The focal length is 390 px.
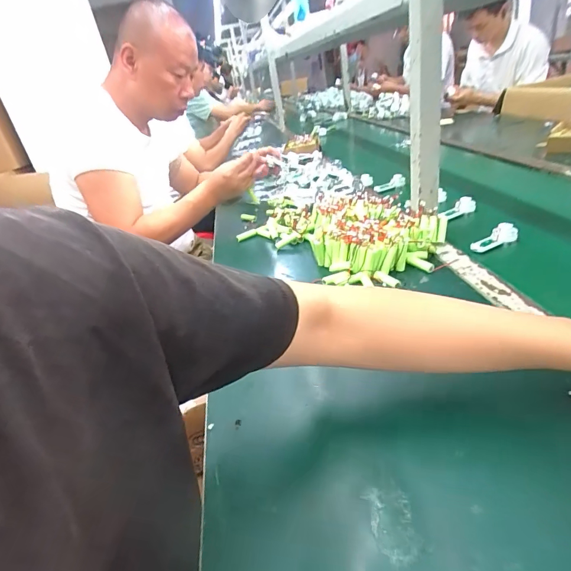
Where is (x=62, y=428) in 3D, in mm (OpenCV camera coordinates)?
(-117, 75, 201)

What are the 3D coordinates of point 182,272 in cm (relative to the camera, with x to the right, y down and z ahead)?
(-7.0, -0.9, 26.5)

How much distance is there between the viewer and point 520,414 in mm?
376

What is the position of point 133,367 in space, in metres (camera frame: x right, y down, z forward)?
(-0.095, 0.051, 0.241)

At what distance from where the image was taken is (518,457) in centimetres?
33.9

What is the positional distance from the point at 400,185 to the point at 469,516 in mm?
913

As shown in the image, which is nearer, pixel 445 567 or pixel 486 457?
pixel 445 567

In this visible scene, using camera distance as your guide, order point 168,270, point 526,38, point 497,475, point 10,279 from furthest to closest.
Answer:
point 526,38 → point 497,475 → point 168,270 → point 10,279

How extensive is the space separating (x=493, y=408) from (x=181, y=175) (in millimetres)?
1081

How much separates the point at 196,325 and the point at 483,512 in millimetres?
268

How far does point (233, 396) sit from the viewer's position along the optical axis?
45.7cm

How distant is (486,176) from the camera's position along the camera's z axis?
3.634ft

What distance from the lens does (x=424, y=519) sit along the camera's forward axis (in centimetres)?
30.5

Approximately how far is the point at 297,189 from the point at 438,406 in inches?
31.80

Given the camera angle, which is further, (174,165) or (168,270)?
(174,165)

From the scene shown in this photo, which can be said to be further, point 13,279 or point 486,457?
point 486,457

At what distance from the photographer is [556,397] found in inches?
15.16

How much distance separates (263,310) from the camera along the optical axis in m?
0.302

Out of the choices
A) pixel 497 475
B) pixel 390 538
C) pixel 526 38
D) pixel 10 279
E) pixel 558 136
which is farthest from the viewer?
pixel 526 38

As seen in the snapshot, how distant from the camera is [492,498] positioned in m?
0.311

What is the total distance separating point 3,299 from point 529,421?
429 mm

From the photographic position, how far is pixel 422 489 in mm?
326

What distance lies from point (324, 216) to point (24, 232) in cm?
63.7
